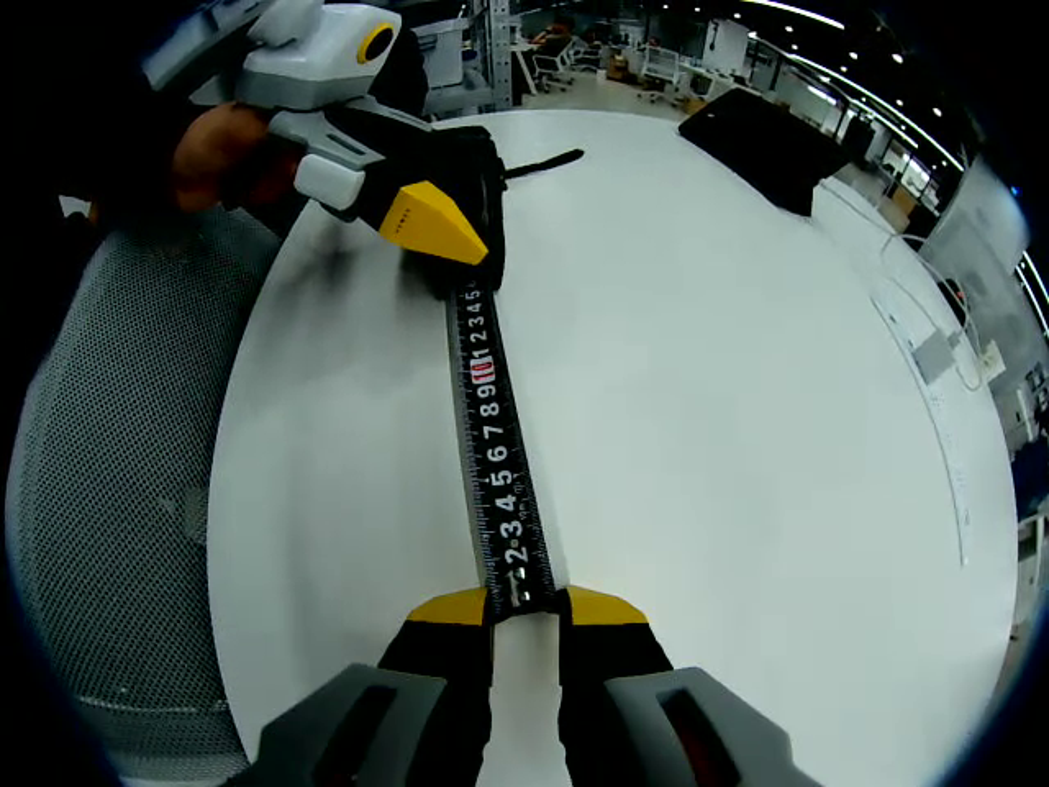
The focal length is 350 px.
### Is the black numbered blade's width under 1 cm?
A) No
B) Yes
A) No

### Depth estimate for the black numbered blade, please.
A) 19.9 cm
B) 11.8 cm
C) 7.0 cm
B) 11.8 cm

